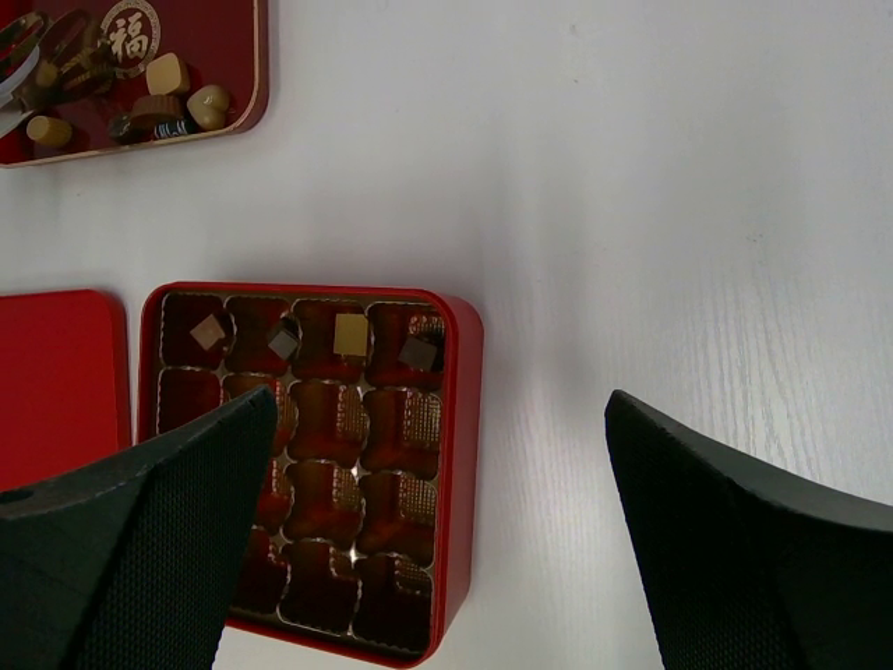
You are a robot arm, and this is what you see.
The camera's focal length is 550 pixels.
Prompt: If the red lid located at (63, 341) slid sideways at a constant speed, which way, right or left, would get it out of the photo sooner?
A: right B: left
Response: B

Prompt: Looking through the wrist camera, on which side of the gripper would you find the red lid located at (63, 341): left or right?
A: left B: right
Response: A

